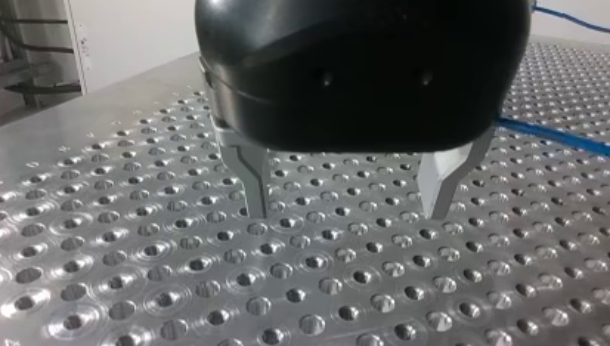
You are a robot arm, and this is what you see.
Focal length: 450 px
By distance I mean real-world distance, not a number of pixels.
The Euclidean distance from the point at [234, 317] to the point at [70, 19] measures 63 inches.
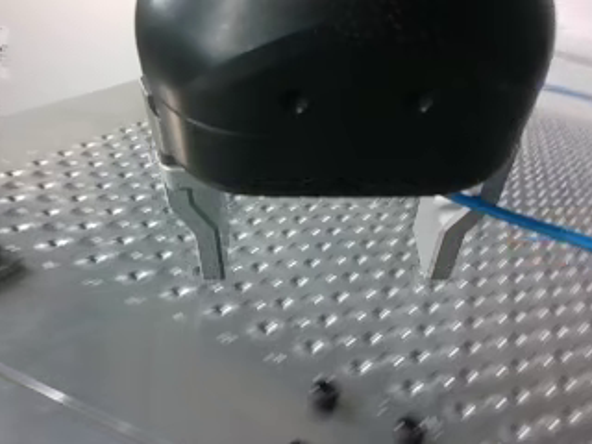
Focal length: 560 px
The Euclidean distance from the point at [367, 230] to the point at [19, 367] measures 8 inches.
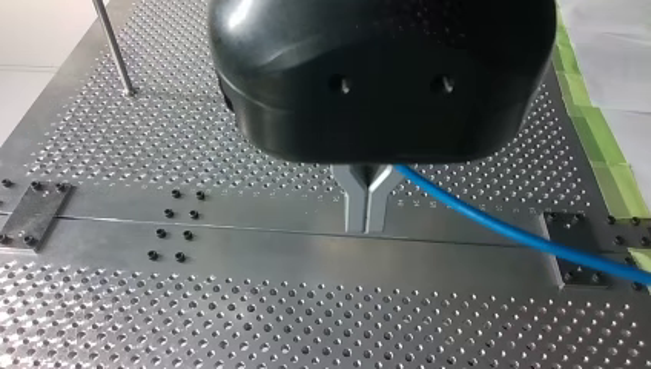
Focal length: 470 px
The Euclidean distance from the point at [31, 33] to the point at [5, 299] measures 62 inches.
